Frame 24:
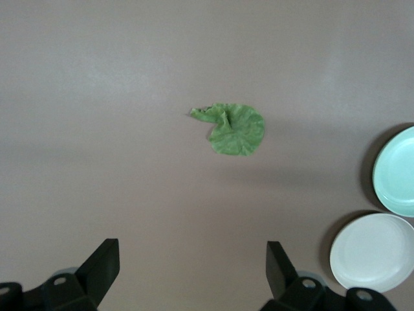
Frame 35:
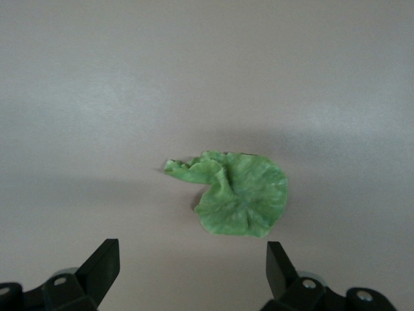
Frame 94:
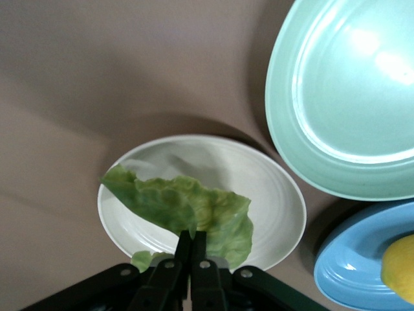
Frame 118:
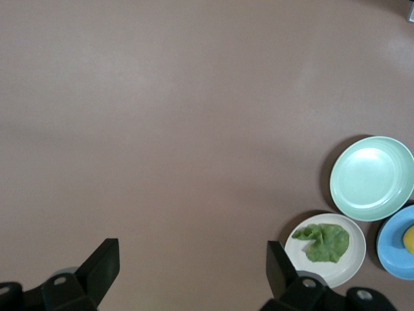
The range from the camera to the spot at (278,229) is 0.606 m.
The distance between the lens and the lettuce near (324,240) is 0.597 m.
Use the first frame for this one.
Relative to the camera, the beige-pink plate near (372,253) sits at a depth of 0.564 m.
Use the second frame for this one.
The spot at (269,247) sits 0.142 m from the camera.
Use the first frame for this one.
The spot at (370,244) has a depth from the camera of 0.558 m.
